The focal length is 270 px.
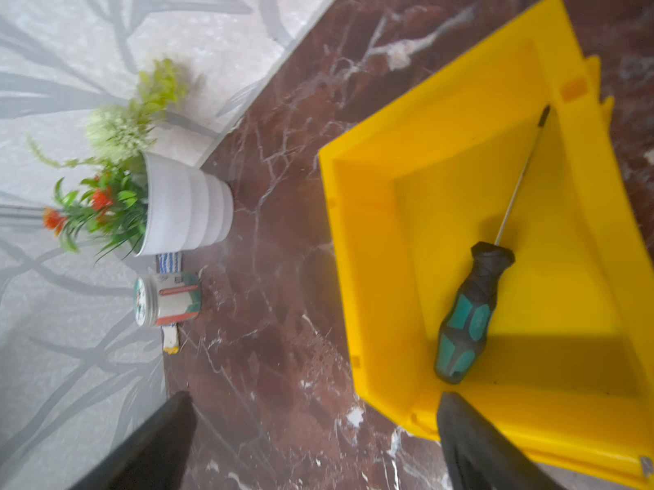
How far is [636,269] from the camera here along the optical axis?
87mm

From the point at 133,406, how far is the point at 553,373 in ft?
2.532

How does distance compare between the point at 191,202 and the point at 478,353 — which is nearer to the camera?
the point at 478,353

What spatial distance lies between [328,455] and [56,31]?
1.632 ft

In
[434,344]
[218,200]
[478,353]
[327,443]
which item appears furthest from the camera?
[218,200]

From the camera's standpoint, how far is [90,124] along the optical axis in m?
0.290

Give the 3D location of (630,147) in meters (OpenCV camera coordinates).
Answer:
(0.148, -0.044, 0.141)

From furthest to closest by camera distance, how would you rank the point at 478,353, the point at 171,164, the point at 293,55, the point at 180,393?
1. the point at 171,164
2. the point at 293,55
3. the point at 478,353
4. the point at 180,393

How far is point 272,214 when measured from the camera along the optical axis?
0.338 metres

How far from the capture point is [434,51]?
0.673 feet

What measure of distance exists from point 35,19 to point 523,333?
49.6 cm

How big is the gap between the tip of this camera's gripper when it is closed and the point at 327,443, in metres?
0.223

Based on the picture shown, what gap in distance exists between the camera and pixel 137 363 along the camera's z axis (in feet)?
2.065

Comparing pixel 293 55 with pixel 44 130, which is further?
pixel 44 130

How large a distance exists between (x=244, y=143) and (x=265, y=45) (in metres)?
0.115

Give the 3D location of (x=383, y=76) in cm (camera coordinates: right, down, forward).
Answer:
(4.7, -13.2, 23.4)

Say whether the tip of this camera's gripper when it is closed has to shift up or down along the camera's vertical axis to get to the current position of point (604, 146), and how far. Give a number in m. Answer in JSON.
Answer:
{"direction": "up", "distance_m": 0.080}

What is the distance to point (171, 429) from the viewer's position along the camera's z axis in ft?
0.253

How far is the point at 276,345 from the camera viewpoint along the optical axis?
0.331m

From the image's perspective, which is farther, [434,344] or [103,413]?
[103,413]

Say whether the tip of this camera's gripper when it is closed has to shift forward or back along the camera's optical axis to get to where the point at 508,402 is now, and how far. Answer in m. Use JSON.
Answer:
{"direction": "forward", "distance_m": 0.058}

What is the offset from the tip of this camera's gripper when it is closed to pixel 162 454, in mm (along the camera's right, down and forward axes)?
(-42, 3, -22)

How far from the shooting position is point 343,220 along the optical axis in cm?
16.6

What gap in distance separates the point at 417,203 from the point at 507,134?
0.065 metres

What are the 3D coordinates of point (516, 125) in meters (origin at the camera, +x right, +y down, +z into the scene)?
(0.109, -0.065, 0.165)

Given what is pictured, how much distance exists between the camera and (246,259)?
37.7 cm

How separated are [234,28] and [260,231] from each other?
0.223 meters
